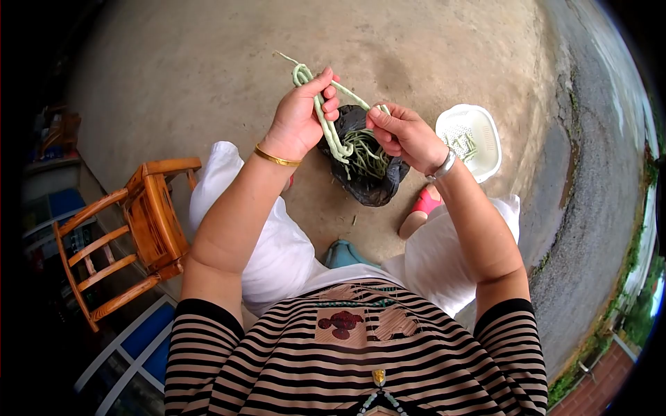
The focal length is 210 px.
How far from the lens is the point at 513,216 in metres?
0.30

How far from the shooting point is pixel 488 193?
29.11 inches

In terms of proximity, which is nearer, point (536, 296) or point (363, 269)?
point (363, 269)

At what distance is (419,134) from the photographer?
0.774 feet

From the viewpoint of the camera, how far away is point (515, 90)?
0.63 metres

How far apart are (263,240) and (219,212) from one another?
11.8 cm

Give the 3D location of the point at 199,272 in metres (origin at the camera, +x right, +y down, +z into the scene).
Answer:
(-0.193, 0.081, 0.222)

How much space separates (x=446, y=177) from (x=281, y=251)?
0.30 m

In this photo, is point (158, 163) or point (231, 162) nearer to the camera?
point (231, 162)

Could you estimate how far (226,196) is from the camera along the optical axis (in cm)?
24.3

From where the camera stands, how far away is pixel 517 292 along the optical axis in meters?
0.21

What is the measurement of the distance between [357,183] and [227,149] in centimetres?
41.2

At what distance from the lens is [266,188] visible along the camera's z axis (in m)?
0.24

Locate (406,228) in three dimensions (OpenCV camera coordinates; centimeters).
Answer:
(20.0, 5.9, 70.7)

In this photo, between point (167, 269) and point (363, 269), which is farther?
point (167, 269)

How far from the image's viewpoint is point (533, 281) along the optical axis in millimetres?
951

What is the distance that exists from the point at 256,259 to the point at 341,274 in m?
0.16

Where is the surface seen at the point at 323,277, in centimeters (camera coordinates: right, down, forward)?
(-4.6, 12.9, 40.0)

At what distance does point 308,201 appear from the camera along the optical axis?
2.439ft

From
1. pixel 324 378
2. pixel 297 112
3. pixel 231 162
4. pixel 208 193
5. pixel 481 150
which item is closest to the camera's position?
pixel 324 378

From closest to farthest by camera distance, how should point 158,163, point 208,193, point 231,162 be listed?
point 208,193 < point 231,162 < point 158,163

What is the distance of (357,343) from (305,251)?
10.27 inches

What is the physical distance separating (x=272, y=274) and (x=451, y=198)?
321mm
